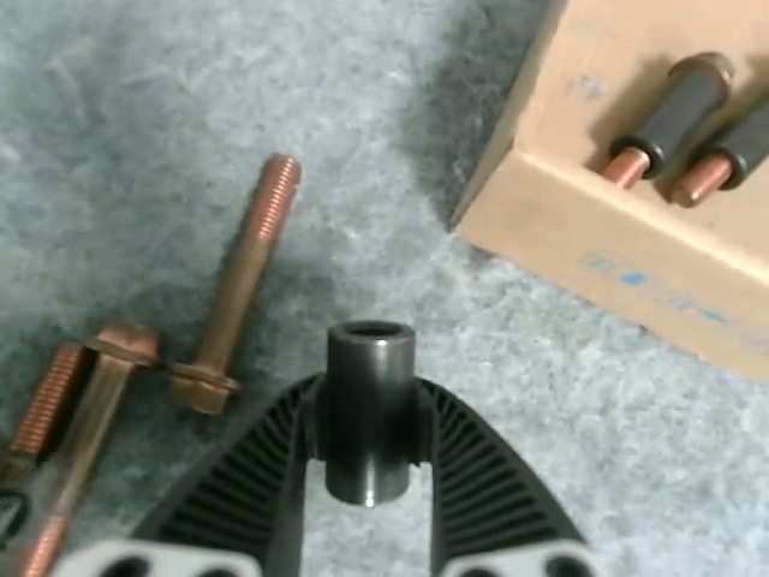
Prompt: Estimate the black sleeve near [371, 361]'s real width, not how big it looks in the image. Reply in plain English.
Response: It's about 2.2 cm across.

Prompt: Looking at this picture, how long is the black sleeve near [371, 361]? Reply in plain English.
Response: 3.8 cm end to end.

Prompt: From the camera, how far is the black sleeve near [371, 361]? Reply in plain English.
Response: It's about 10.9 cm away.

